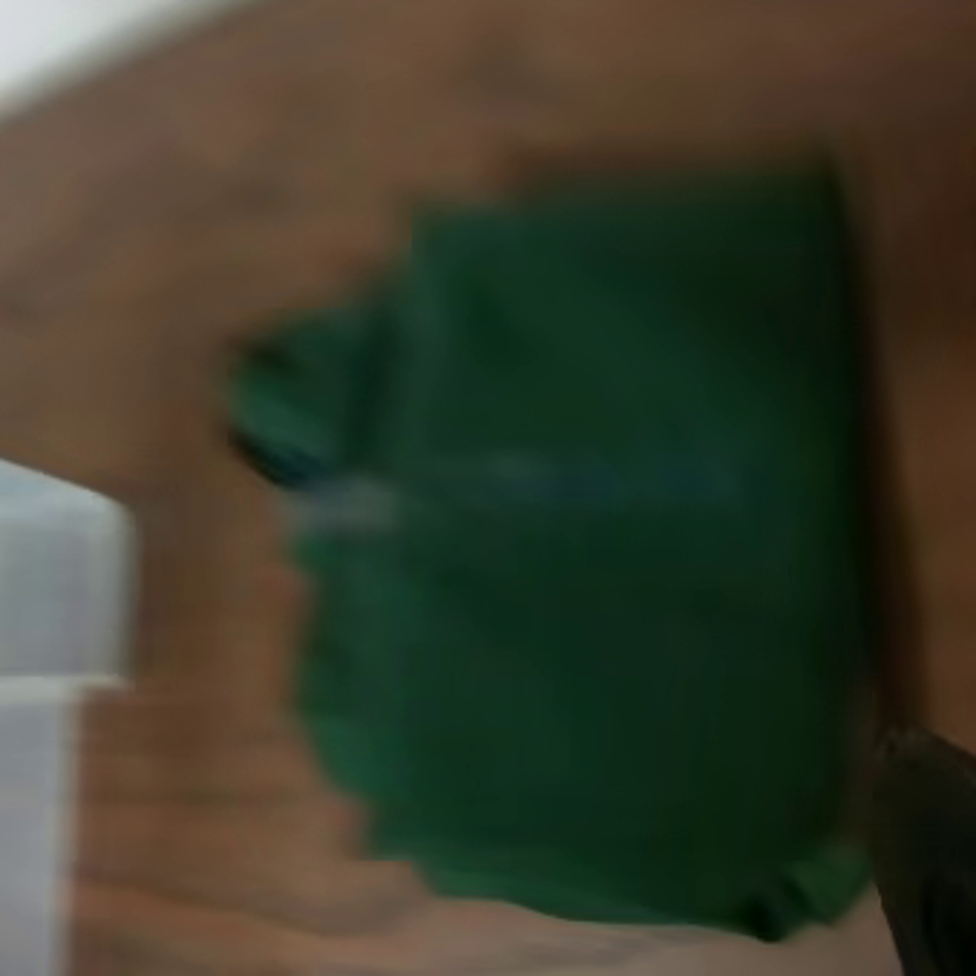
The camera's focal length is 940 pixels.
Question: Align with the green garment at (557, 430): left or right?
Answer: For the green garment at (557, 430), it's right.

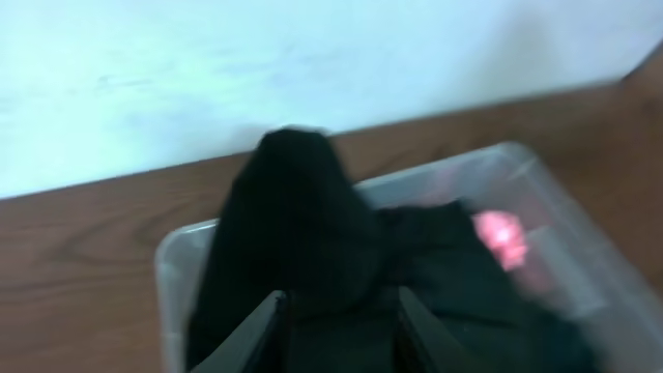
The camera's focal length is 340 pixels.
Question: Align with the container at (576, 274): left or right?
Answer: For the container at (576, 274), it's right.

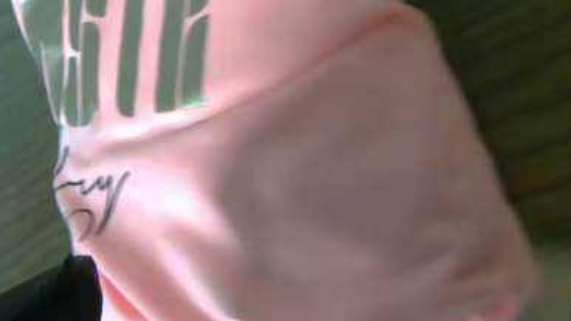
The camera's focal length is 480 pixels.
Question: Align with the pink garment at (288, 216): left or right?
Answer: For the pink garment at (288, 216), it's left.

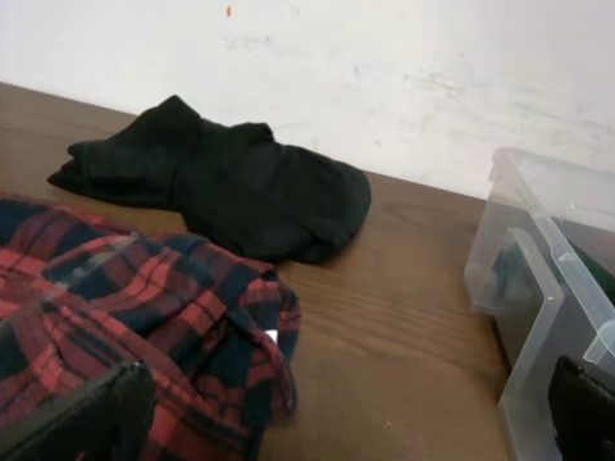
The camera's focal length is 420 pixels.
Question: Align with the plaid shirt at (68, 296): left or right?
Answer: For the plaid shirt at (68, 296), it's left.

